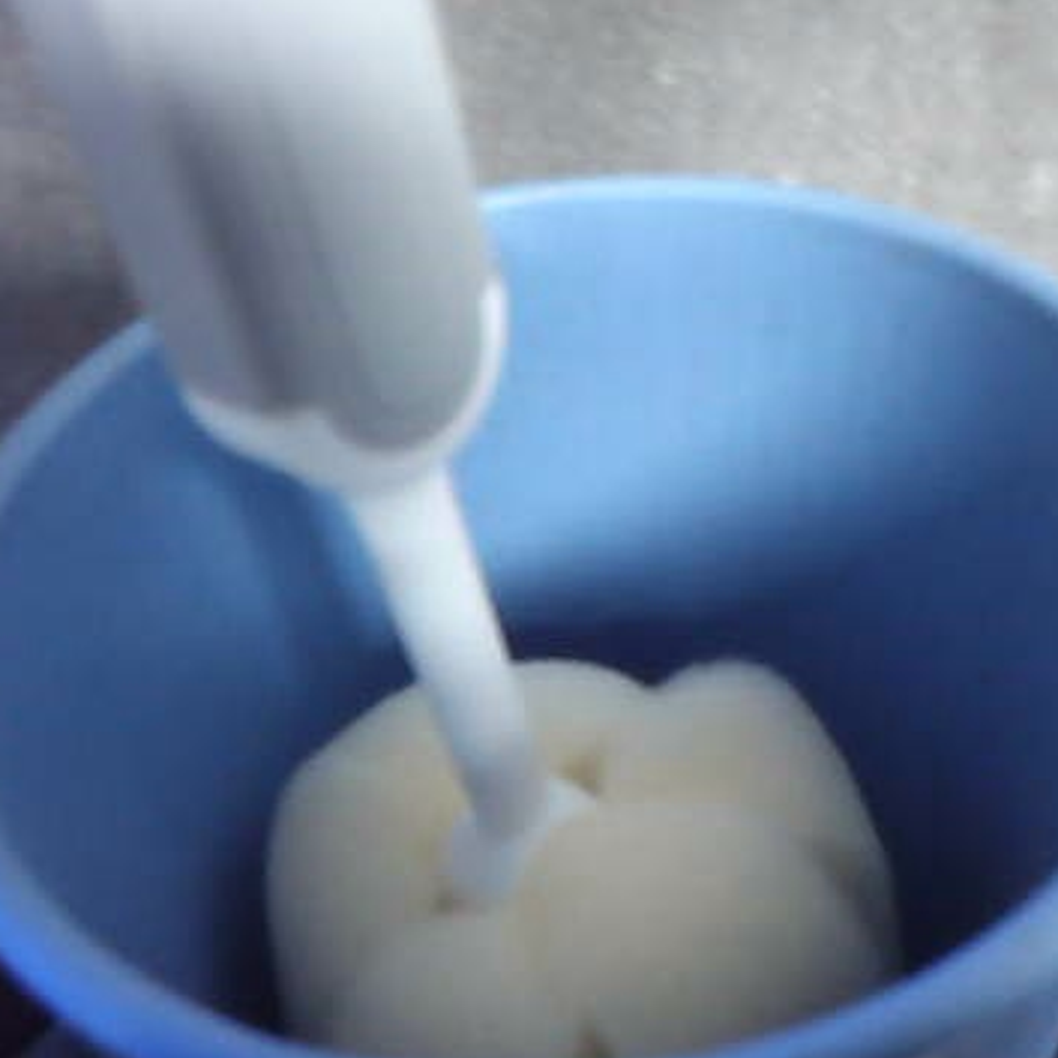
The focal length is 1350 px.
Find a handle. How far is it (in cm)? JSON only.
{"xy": [253, 139], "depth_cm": 6.7}
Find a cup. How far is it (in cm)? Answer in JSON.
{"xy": [957, 531], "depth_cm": 10.7}
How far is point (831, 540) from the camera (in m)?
0.118
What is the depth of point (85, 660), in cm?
9.0
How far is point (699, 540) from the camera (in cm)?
12.4
